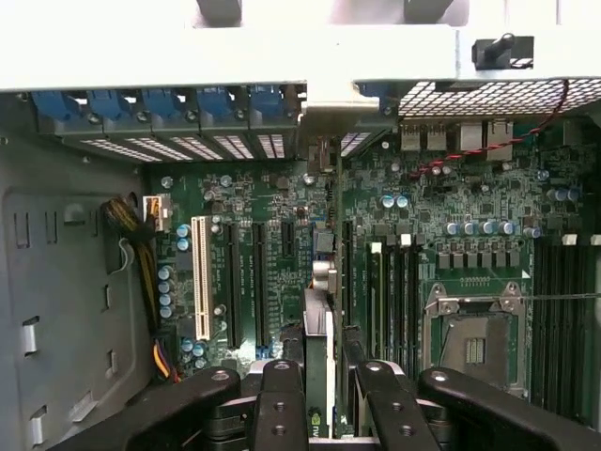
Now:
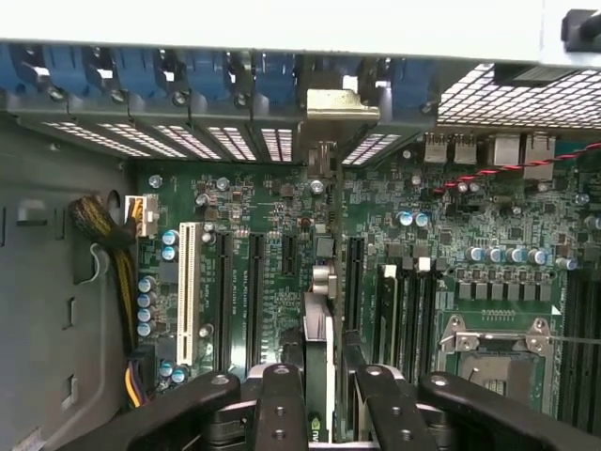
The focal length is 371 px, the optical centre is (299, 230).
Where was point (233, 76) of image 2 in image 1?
[232, 96]
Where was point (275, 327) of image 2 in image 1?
[280, 303]
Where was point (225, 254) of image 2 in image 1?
[232, 242]
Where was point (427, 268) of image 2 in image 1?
[408, 243]
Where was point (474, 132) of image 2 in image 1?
[443, 122]
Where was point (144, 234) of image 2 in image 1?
[161, 229]
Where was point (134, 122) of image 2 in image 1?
[155, 136]
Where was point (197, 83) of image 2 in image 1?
[205, 103]
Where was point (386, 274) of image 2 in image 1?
[373, 251]
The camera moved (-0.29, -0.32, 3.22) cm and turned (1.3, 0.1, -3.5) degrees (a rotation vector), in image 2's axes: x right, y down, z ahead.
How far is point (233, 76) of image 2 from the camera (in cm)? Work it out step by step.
In image 1: (232, 96)
Lens distortion: small
Corrected for the turn = (232, 96) rotated by (-1.3, -0.1, 3.5) degrees = (240, 102)
Parallax in y = 102 − 76 = 26 px
Pixels from centre = 102 − 230 = -128 px
Depth = (focal length × move down − pixels from centre × move ahead) ÷ parallax = (371 × (-0.32) − (-128) × 3.22) ÷ 26 = (-118.72 − (-412.16)) ÷ 26 = 293.44 ÷ 26 = 11.3 cm
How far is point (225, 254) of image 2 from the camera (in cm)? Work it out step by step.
In image 1: (232, 242)
Lens distortion: small
Corrected for the turn = (232, 242) rotated by (-1.3, -0.1, 3.5) degrees = (230, 246)
Parallax in y = 246 − 254 = -8 px, too small to triangulate
Depth ≈ 22.5 cm
